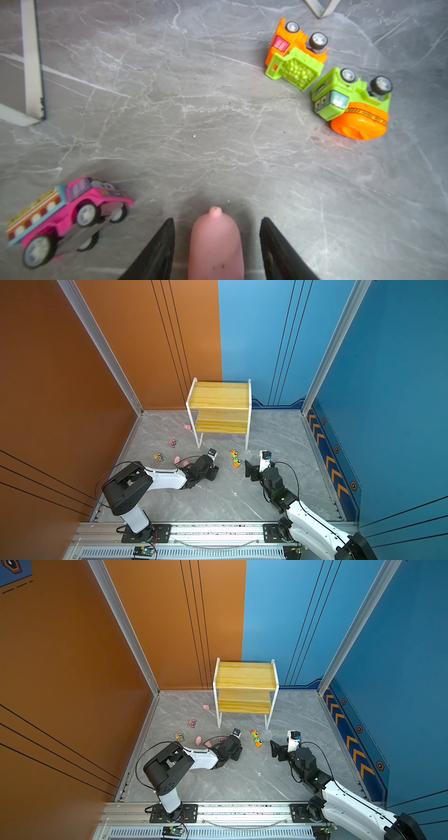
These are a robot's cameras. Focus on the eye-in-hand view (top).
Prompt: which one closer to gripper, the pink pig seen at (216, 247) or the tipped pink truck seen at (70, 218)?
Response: The pink pig

